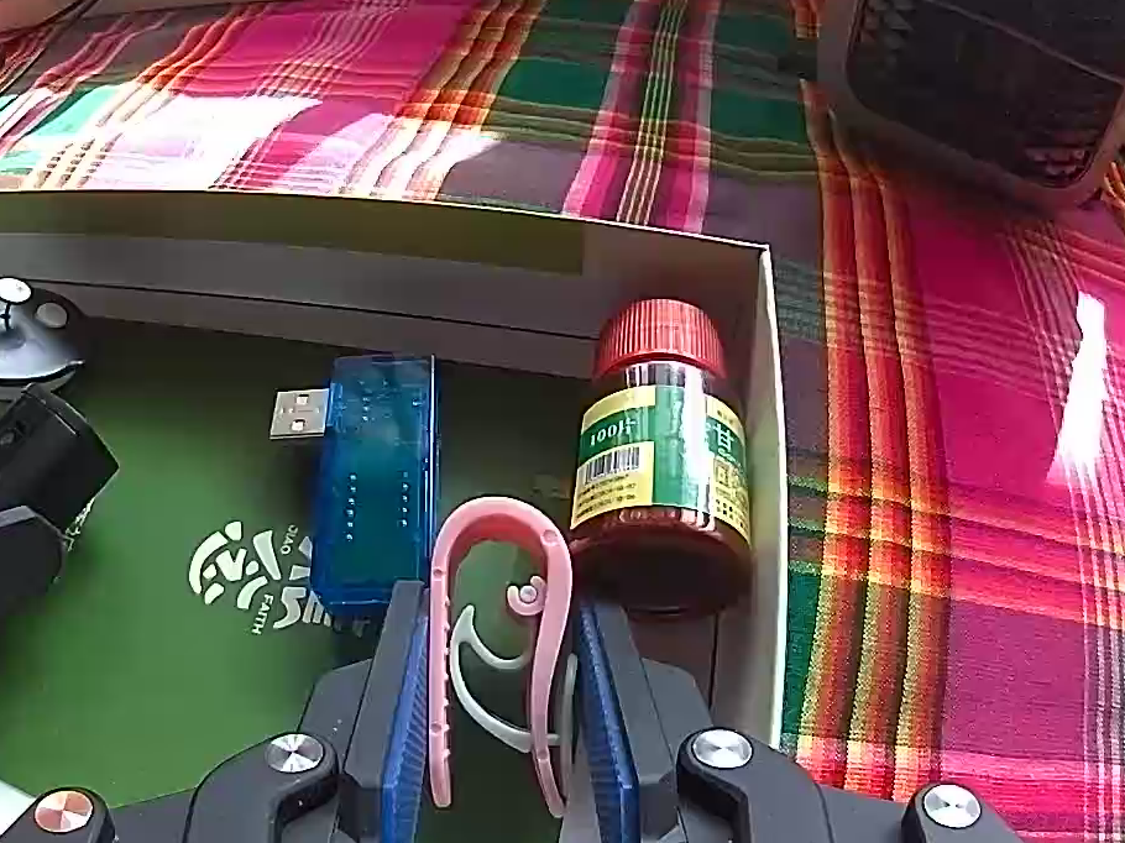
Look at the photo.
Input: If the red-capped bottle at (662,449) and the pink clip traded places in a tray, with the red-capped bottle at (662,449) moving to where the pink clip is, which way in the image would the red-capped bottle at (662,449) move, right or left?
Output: Left
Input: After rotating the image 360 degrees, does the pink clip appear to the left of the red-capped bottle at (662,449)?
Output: Yes
